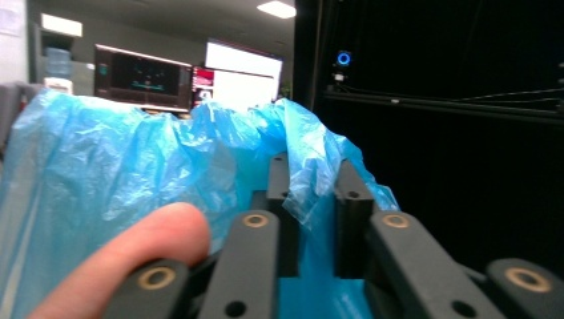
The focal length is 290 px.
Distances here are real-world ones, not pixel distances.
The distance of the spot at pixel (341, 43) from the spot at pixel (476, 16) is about 66cm.
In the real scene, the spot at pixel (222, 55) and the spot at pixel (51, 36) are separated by 262cm, point to point.
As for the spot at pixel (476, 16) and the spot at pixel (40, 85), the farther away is the spot at pixel (40, 85).
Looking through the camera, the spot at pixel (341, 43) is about 158cm away.
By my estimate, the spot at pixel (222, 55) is 555cm from the camera.
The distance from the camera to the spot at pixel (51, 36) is 413cm.
